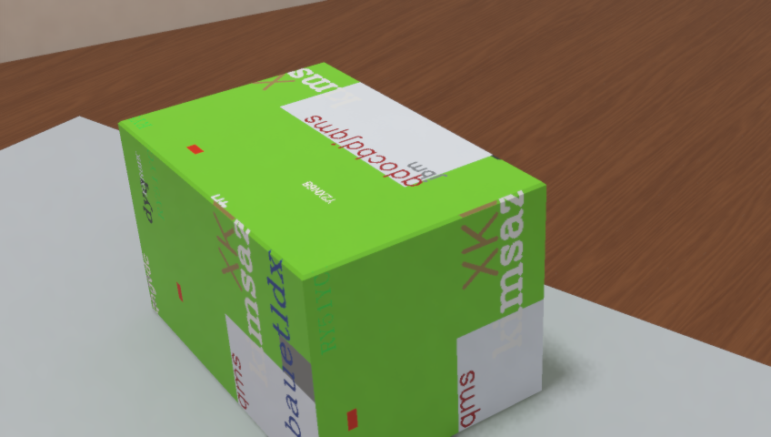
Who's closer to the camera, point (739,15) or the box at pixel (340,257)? box at pixel (340,257)
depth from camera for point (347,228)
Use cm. 28
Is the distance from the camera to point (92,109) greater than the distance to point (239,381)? Yes.
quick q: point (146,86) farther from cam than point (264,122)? Yes.
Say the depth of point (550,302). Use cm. 37
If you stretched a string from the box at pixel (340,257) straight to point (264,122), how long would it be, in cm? 8
